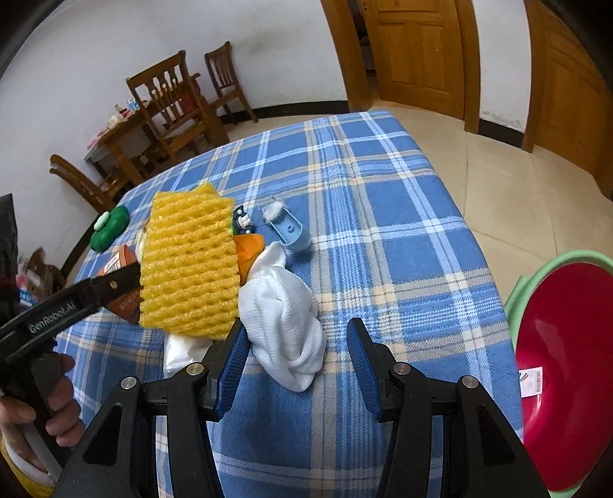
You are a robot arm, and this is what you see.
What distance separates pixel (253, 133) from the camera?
approximately 1844 mm
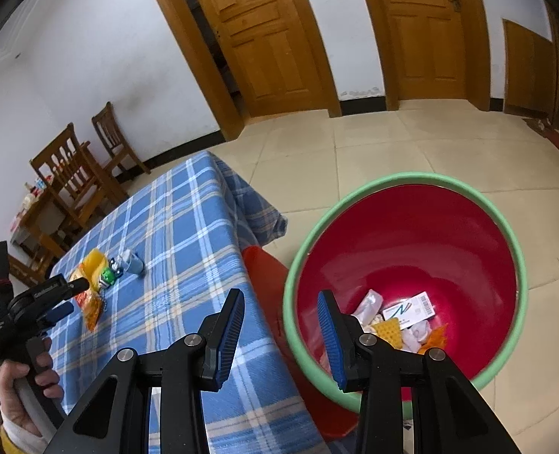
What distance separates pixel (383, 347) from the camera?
approximately 69 mm
